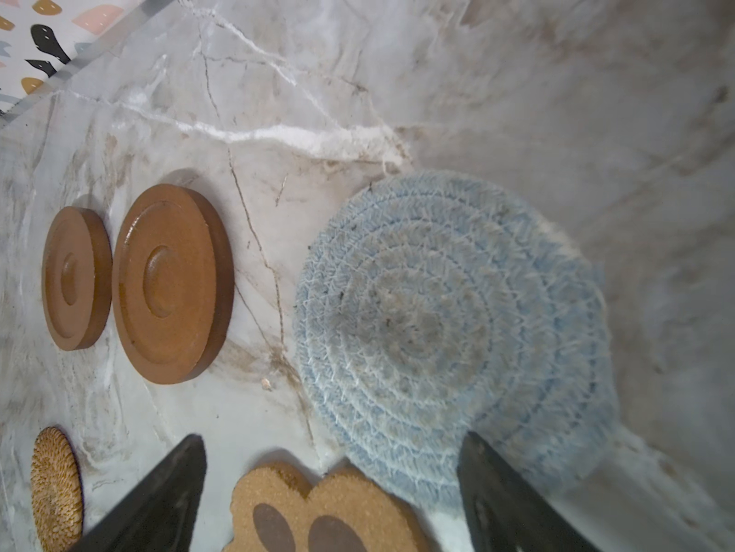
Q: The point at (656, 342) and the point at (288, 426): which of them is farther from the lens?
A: the point at (288, 426)
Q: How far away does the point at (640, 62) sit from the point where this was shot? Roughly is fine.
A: 4 inches
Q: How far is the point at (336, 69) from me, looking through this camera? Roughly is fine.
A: 5 inches
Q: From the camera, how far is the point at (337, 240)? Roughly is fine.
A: 5 inches
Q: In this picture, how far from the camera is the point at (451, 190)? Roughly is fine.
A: 4 inches
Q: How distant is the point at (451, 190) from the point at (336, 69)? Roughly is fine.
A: 3 inches
